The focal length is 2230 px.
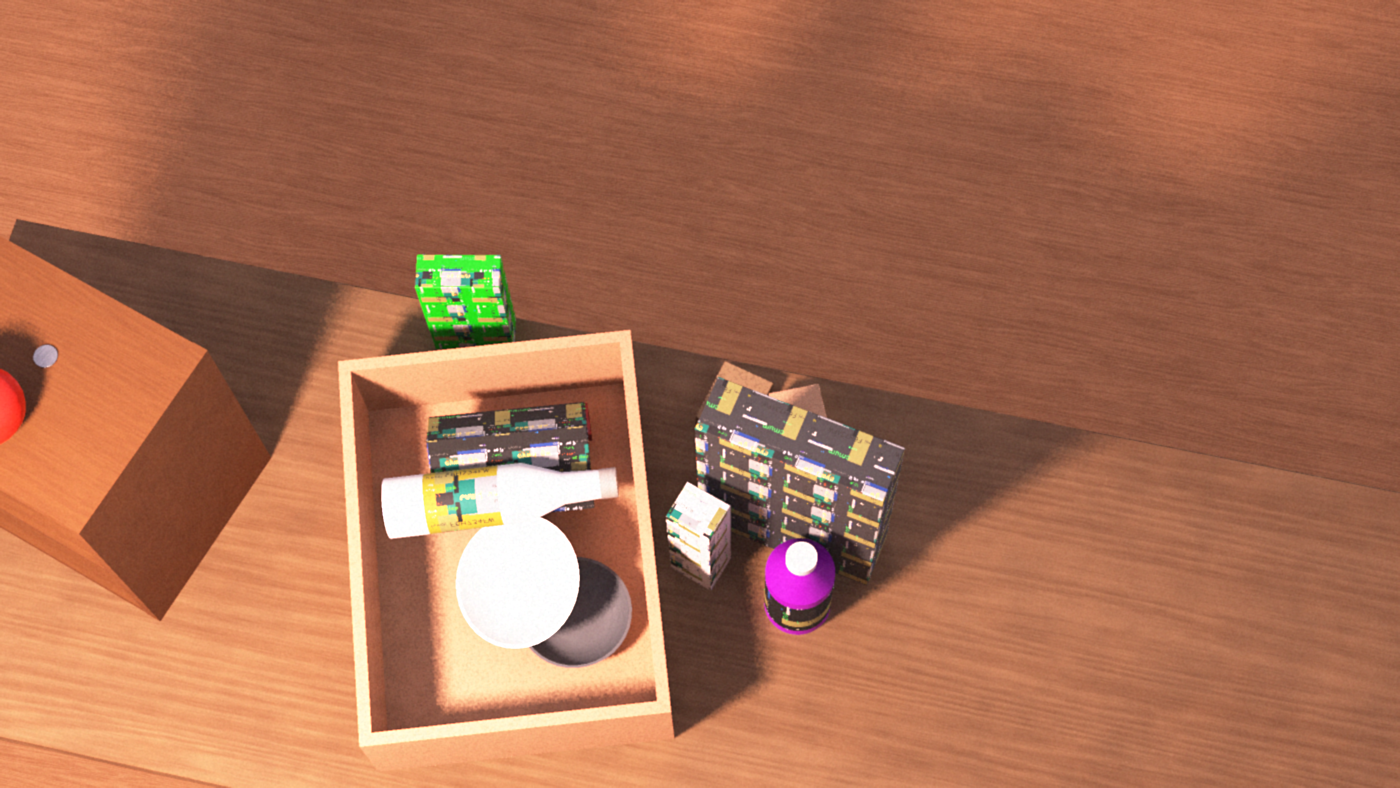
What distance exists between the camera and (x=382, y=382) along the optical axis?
2.31 metres

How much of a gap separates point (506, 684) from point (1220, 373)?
1368mm

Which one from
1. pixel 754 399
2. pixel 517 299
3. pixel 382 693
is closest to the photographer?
pixel 754 399

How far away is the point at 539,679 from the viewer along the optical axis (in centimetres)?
227.2

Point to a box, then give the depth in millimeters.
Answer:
[465,300], 2281 millimeters

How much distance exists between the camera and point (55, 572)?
232.4cm

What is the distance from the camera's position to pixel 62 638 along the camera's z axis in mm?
2298

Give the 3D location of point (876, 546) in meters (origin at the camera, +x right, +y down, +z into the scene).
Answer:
(0.175, 0.151, 2.207)

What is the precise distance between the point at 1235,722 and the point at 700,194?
1.35 m

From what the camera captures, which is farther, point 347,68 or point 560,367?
point 347,68

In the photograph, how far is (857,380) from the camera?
10.524ft

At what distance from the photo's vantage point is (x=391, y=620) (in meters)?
2.30

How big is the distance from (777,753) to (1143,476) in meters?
0.49

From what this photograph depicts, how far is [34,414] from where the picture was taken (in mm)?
2061

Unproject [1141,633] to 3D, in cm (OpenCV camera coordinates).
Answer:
(45.3, 24.6, 228.2)

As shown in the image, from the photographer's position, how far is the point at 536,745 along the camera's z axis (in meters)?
2.21

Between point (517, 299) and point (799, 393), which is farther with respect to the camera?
point (517, 299)

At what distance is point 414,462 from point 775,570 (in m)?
0.43
